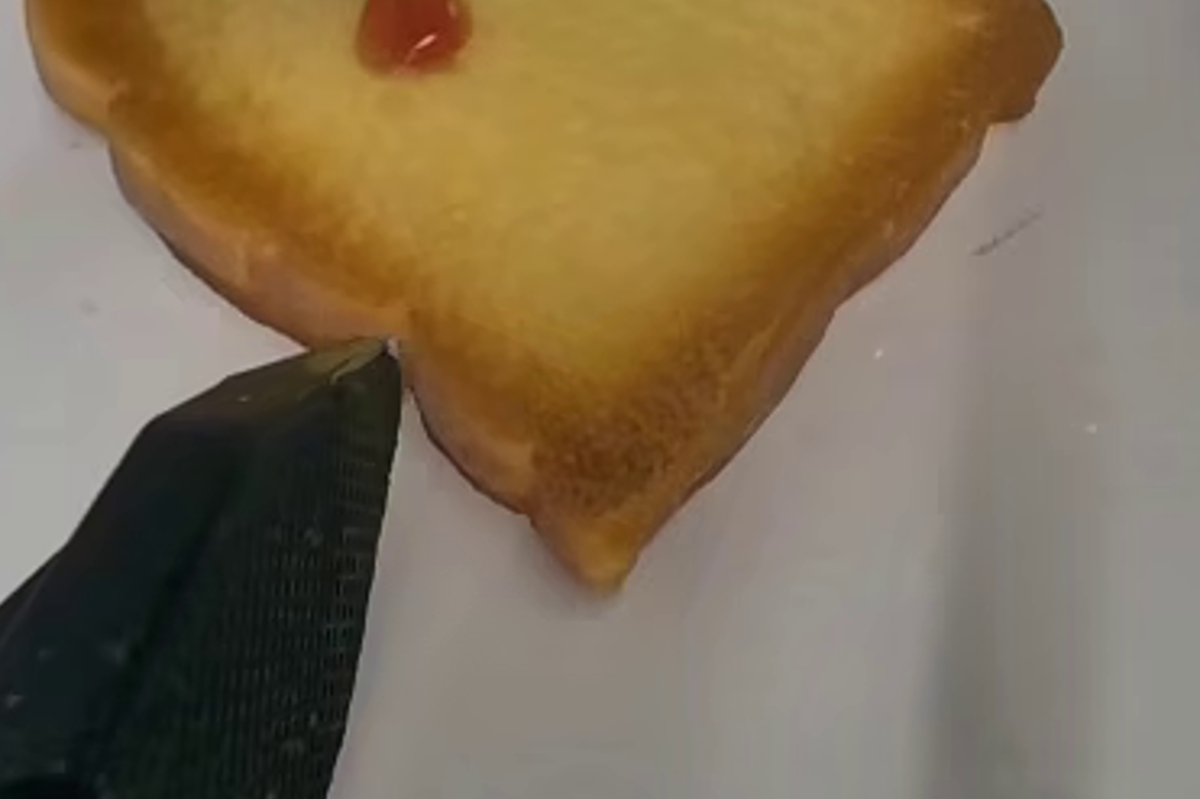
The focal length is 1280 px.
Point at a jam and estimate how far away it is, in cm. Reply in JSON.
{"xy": [418, 21], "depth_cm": 18.5}
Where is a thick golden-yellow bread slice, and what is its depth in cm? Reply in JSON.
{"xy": [719, 92], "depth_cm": 18.2}
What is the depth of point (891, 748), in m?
0.155
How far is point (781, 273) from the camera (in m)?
0.167
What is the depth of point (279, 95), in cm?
17.8
